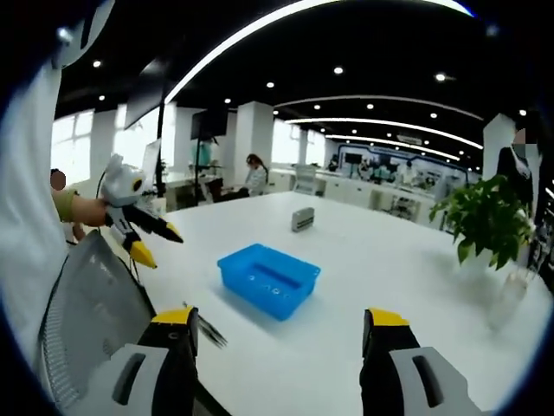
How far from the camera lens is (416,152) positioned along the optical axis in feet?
13.136

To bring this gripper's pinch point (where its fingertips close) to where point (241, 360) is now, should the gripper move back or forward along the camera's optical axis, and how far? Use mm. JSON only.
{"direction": "forward", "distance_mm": 65}

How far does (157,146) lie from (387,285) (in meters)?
1.048

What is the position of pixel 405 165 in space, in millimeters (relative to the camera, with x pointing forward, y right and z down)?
(4103, 3559, -1552)

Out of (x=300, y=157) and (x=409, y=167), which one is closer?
(x=409, y=167)

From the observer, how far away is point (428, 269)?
40.6cm

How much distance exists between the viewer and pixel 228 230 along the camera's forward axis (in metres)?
0.608

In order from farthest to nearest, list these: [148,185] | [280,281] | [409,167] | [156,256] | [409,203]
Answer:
[409,167]
[409,203]
[148,185]
[156,256]
[280,281]

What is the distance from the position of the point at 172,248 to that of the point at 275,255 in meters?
0.306

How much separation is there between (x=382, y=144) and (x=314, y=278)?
6049 millimetres

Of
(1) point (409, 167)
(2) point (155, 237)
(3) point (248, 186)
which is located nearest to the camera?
(2) point (155, 237)

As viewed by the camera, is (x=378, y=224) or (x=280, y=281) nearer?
(x=280, y=281)

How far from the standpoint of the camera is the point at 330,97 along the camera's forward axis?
124.72 inches

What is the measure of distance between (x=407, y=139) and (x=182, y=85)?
228.52 inches

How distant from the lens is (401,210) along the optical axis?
371.1 centimetres

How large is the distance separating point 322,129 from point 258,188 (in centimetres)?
415.9

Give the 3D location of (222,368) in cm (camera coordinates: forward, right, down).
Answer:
(17.3, -7.4, 19.4)

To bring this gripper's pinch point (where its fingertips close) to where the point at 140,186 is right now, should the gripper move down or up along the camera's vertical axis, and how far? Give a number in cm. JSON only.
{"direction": "up", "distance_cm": 12.1}

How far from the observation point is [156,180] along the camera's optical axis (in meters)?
0.836

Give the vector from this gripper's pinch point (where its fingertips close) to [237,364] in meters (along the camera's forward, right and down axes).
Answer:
(0.058, -0.060, 0.130)

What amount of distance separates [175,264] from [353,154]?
5.492 metres

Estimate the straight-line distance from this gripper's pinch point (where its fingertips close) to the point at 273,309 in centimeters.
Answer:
16.7

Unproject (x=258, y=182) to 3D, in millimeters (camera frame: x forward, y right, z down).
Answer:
(2477, -293, -531)

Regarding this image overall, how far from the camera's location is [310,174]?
304.0 centimetres

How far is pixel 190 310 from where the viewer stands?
5.17 inches

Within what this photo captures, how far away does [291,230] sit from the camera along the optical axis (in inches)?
25.97

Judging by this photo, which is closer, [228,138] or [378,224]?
[378,224]
